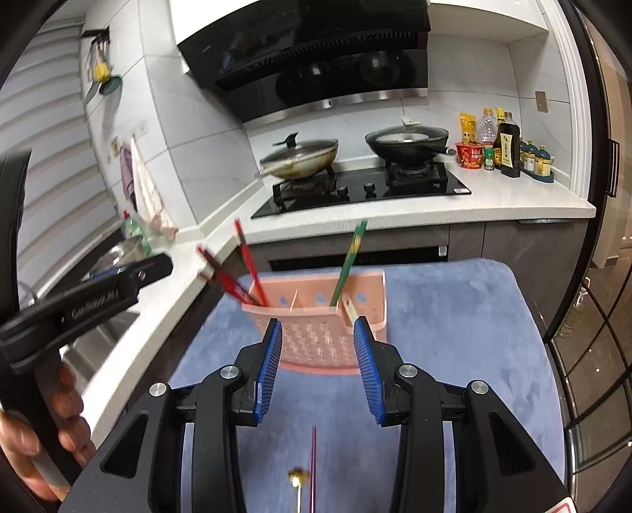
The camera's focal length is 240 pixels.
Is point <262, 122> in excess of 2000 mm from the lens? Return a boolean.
false
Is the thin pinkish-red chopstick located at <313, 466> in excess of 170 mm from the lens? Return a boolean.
true
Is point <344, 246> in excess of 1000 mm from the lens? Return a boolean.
false
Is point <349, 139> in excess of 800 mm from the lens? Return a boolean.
true
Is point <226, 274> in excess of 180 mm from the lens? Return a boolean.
true
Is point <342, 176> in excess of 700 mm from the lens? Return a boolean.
true
